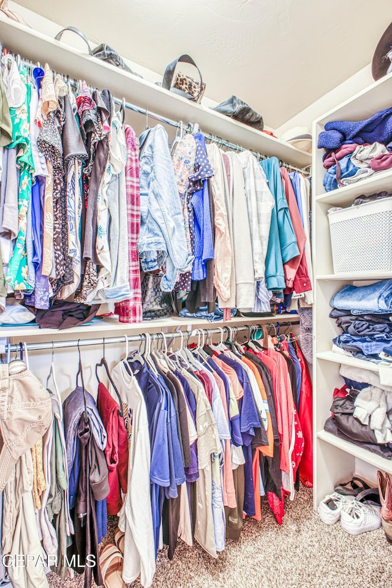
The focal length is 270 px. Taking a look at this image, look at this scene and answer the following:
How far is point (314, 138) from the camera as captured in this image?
1.48m

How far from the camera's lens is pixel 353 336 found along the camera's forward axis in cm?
137

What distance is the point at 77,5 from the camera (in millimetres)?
1295

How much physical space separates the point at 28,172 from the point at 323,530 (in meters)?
1.99

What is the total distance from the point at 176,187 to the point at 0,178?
59cm

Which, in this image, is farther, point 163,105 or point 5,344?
point 163,105

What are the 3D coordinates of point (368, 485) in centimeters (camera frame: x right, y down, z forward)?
(100, 111, 158)

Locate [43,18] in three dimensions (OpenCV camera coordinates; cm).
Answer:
(-76, -138, 136)

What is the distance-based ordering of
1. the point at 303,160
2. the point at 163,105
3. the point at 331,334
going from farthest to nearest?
the point at 303,160 → the point at 331,334 → the point at 163,105

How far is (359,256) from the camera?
1308mm

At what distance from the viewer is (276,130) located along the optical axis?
7.47 feet

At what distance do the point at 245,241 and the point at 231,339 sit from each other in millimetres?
610

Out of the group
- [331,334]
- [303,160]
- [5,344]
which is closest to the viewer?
[5,344]

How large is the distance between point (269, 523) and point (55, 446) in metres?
1.14

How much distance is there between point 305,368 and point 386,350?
482 millimetres

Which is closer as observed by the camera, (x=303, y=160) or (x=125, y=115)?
(x=125, y=115)

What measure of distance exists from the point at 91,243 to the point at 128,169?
37 cm

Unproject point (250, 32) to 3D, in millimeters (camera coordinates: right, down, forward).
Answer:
(291, -1388, 1443)

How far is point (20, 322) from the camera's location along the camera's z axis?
1028 mm

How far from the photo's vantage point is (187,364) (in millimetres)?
1314

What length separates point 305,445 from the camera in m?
1.59

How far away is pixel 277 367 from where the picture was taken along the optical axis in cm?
144

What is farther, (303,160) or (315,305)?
(303,160)
